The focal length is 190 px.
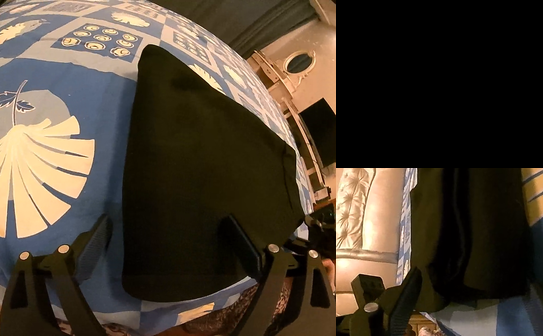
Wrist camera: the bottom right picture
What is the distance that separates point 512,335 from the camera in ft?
0.434

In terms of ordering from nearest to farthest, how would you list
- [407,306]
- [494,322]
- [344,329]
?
[344,329] → [407,306] → [494,322]

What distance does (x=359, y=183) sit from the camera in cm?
134.6

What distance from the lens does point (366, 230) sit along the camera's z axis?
1.263 meters

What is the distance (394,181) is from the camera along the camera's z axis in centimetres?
132.7

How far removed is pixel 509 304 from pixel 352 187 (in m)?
1.507

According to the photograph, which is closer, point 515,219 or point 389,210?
point 515,219

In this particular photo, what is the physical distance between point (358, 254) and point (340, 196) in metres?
0.513

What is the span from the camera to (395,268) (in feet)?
4.020

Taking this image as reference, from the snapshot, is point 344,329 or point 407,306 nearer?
point 344,329

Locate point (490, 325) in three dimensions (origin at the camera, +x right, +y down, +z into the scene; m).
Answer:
(0.044, 0.069, 0.166)

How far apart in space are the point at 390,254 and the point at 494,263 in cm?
117.9

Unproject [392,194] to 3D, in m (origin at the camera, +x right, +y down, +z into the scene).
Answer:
(-0.339, -0.392, 1.310)

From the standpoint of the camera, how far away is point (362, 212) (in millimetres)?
1297

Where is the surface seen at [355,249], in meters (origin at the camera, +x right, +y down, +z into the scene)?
(-0.570, 0.000, 1.233)

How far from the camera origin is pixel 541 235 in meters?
0.109

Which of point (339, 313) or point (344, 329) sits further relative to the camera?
point (339, 313)

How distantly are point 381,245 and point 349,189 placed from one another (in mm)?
544

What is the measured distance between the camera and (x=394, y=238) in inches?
49.87

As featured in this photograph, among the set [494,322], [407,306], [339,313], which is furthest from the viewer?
[339,313]

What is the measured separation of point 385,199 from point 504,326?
1.301m

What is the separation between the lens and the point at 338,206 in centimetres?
133.2

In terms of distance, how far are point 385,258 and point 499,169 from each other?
117.8 cm
